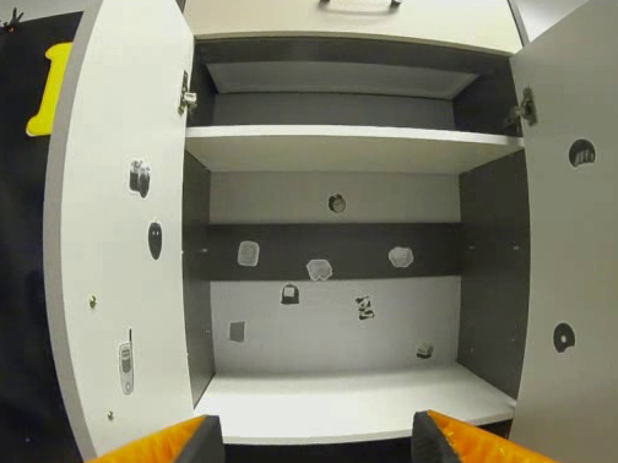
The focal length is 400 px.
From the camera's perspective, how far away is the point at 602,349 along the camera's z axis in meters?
0.304

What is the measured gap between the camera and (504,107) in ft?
1.758

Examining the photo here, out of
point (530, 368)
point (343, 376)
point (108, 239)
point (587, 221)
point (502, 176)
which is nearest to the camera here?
point (108, 239)

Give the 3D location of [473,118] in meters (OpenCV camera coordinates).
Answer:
(0.304, -0.242, 0.668)

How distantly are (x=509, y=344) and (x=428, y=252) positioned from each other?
0.296m

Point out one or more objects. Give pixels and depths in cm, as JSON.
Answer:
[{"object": "shoe cabinet", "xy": [343, 282], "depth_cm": 78.2}]

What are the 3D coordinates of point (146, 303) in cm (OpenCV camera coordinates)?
(-15.4, 7.6, 34.8)

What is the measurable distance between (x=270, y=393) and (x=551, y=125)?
0.650 m

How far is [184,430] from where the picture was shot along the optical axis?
13.1cm

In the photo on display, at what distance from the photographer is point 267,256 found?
0.773 metres

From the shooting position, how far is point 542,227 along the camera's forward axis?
445 millimetres

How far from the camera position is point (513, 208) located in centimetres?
54.8

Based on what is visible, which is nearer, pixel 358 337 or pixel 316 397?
pixel 316 397

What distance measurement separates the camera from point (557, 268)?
1.345 ft

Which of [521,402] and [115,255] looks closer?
[115,255]

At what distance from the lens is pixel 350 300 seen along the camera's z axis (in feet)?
2.566

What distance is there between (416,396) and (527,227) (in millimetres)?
364

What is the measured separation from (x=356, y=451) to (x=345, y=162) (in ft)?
2.181
